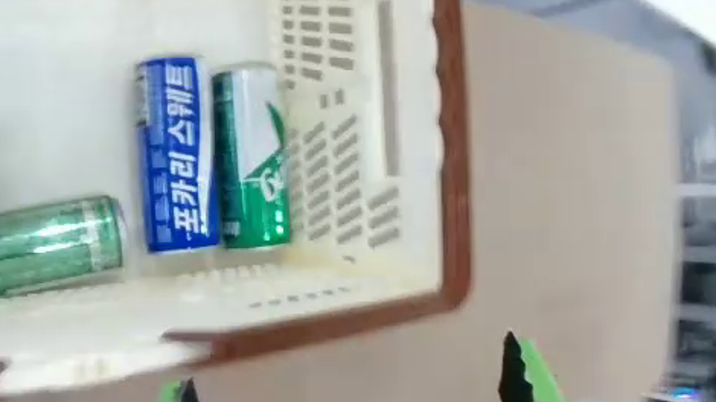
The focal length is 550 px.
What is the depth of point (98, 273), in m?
0.336
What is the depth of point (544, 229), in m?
0.641
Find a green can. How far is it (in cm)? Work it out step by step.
Location: (255, 201)
Opposite edges: (245, 64), (257, 248)
Apparent span = √((257 - 245)² + (248 - 64)²) = 184 px
True span ≈ 13.2 cm
Depth = focal length × true span / apparent span = 550 × 13.2 / 184 = 39.5 cm
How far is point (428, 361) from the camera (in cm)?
55.2
